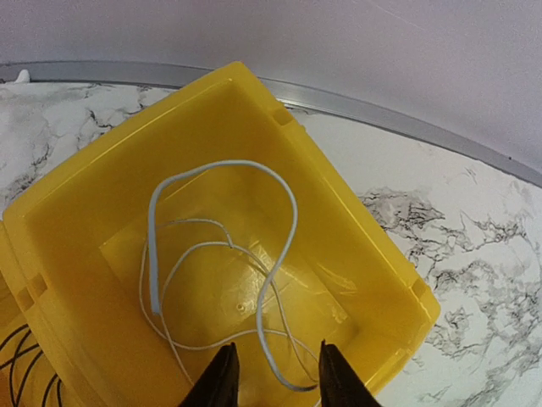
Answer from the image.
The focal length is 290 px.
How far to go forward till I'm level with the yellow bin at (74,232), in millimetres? 35
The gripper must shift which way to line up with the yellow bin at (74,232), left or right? left
